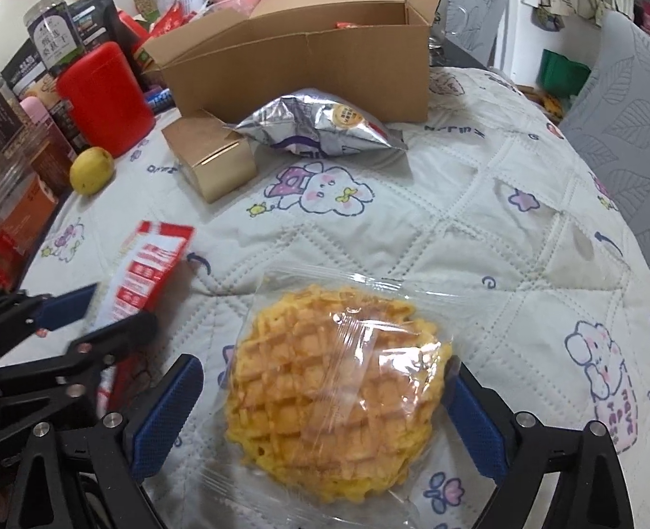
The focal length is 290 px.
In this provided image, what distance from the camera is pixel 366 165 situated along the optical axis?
0.193m

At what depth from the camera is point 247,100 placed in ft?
0.721

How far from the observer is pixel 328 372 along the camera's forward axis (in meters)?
0.099

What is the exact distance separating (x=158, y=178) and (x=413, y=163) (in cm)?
22.4

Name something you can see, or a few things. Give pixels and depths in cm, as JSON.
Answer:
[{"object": "wrapped yellow waffle", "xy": [335, 389], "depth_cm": 9.6}]

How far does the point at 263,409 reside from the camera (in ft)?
0.320

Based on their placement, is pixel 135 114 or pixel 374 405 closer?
pixel 374 405

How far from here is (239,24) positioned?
0.988ft

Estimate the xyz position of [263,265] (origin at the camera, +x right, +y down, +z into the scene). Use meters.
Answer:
(-0.034, 0.001, 0.158)

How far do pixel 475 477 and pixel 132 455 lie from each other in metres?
0.124

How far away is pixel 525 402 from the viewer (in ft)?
0.295

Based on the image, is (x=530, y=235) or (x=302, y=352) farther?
(x=530, y=235)

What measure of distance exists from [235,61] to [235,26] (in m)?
0.208

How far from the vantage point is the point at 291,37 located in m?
0.165

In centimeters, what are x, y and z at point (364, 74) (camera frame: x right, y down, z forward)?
(3.0, -14.4, 18.8)

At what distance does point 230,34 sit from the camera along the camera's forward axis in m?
0.289

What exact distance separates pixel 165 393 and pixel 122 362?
6.8 centimetres

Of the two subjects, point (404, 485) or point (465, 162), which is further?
point (465, 162)
